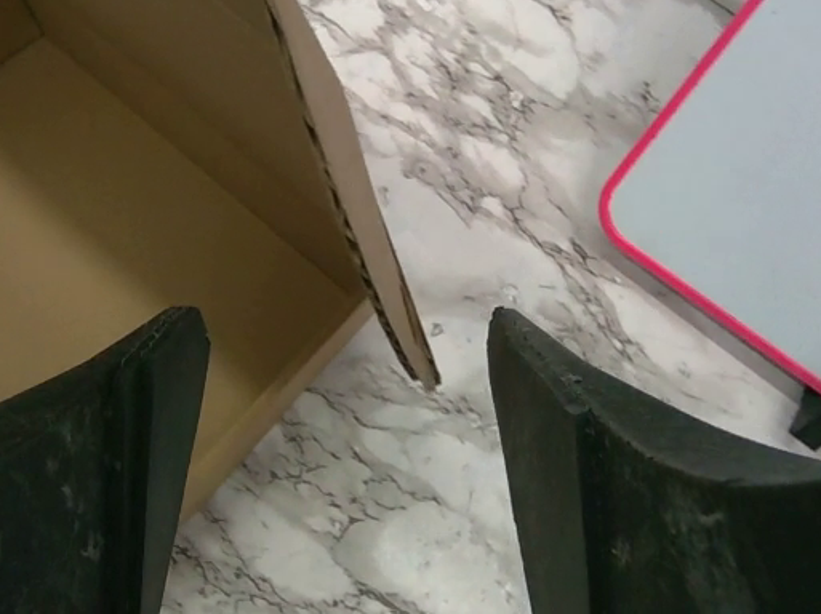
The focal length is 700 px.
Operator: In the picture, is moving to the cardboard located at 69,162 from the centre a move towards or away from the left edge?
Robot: Towards
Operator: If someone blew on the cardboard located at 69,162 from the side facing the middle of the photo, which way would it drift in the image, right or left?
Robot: Left
